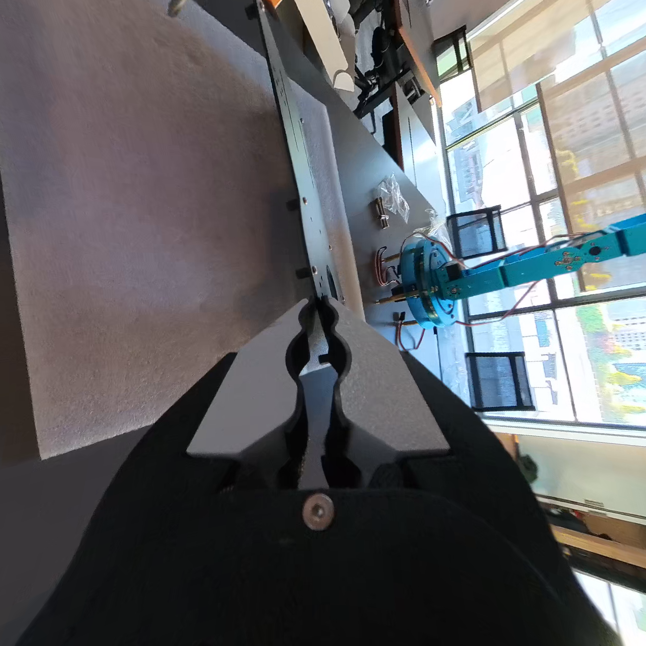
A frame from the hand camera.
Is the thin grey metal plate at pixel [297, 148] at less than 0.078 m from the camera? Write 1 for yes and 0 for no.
0

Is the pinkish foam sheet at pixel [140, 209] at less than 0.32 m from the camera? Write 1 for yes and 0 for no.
1

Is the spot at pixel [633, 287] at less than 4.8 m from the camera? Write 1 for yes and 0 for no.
1

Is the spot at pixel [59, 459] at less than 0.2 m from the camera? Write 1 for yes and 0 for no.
1

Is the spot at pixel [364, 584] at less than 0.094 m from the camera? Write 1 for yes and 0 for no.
1

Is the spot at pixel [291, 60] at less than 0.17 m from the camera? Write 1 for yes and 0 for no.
0

